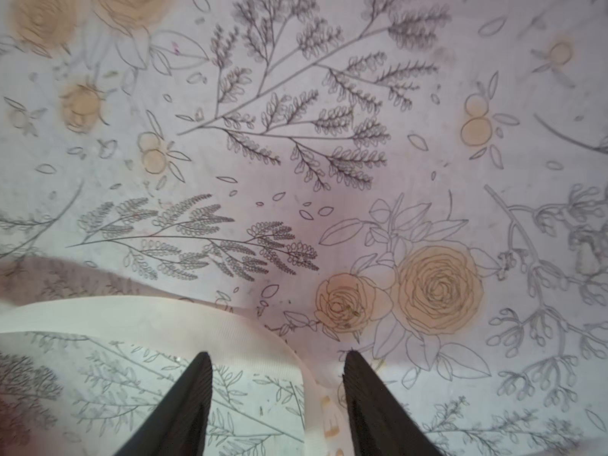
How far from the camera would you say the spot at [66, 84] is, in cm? 10.1
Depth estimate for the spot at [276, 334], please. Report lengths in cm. 11.9
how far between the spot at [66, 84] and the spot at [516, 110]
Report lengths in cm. 19.3
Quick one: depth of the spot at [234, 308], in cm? 11.6
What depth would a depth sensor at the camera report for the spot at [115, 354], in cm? 11.5
